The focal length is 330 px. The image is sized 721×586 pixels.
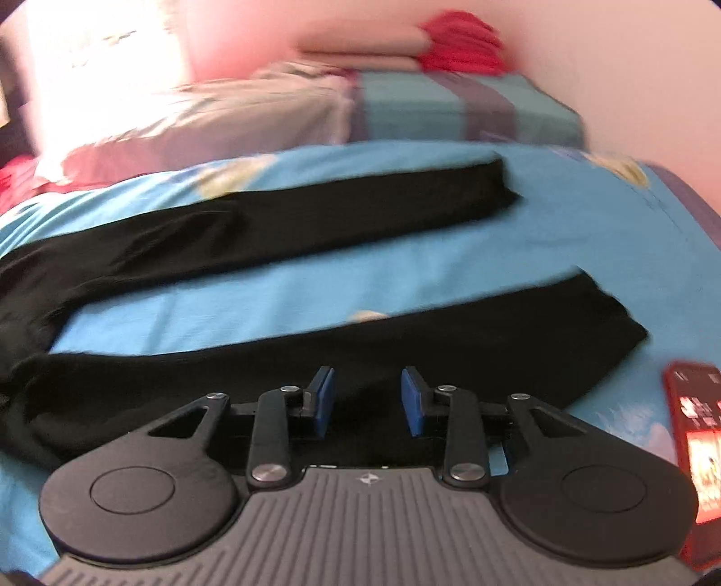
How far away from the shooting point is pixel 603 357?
180 millimetres

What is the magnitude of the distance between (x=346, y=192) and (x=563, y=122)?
2.684ft

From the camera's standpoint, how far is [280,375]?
16.8 centimetres

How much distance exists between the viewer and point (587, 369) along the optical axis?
0.176 m

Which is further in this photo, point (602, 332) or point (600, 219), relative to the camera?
point (600, 219)

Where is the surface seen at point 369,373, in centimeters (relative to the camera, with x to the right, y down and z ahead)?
(0.1, 3.9, 16.1)

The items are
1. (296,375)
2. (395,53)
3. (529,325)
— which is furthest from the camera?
(395,53)

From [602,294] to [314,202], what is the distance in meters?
0.265

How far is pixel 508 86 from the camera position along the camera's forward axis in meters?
0.908

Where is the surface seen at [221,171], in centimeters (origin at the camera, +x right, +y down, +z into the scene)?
(-18.8, -15.8, 38.4)

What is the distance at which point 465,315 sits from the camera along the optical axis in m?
0.207

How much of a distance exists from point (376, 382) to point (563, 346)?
125 millimetres

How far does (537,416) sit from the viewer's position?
7.7 cm

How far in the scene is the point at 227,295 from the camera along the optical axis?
0.793 feet

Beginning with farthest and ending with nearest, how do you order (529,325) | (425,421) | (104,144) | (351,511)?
(104,144) > (529,325) > (425,421) > (351,511)

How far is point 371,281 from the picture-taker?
0.800 feet

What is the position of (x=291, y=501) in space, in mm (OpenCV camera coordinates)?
(-13, 36, 49)

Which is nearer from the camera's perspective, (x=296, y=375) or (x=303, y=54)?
(x=296, y=375)

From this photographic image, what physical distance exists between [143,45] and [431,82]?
4.625ft

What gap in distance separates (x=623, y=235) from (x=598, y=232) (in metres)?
0.040

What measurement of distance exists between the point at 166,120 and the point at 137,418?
37.42 inches

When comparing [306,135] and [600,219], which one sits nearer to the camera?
[600,219]

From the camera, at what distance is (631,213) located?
0.317m
